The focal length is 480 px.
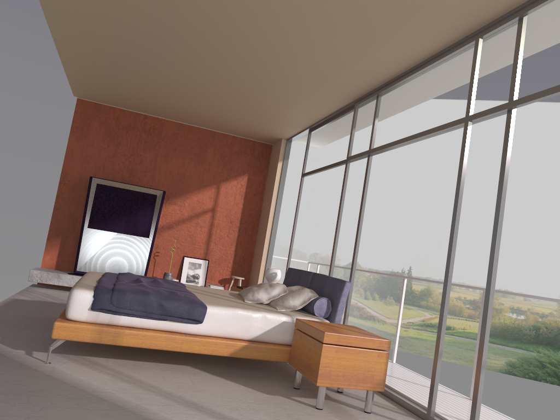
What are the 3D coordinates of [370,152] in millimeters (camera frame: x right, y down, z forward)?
(1019, -649, 5458)

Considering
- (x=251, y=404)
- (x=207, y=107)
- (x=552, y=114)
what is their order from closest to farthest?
(x=251, y=404)
(x=207, y=107)
(x=552, y=114)

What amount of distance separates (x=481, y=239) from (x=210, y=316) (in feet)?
70.2

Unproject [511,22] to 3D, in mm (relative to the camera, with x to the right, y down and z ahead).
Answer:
(1755, -1419, 3674)

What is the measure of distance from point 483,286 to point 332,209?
8.25m

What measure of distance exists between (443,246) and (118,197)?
18.9 meters

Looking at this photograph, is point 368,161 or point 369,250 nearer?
point 368,161

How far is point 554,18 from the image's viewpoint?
366 cm

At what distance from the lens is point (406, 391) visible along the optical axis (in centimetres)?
426

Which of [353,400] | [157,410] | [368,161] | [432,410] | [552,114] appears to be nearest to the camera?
[157,410]

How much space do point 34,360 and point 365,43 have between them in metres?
3.87

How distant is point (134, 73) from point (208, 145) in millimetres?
2510

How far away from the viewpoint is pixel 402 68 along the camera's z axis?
496 cm

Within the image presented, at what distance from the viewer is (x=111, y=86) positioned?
725 cm

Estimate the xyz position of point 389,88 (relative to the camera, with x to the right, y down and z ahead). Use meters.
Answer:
(1.20, -1.34, 5.34)

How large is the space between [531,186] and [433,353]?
354 inches

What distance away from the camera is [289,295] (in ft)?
15.6

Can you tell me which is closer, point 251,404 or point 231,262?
point 251,404

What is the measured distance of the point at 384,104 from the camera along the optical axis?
6.10 meters

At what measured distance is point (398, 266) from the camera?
24066 mm

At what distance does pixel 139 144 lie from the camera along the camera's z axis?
8433mm

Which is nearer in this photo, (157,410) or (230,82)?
(157,410)

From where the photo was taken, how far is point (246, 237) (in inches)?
352
